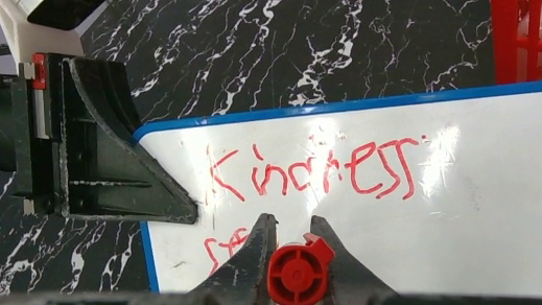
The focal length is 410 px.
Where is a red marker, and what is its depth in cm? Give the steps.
Position in the image: (298, 277)
Edges: (270, 263), (327, 276)
Apparent size = √((327 - 270)² + (276 - 263)²) = 58 px
Physical size ≈ 1.3 cm
Distance from the camera = focal length × physical size / apparent size = 410 × 1.3 / 58 = 9.2 cm
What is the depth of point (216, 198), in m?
0.27
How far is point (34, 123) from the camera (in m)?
0.24
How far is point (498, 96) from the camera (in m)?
0.22
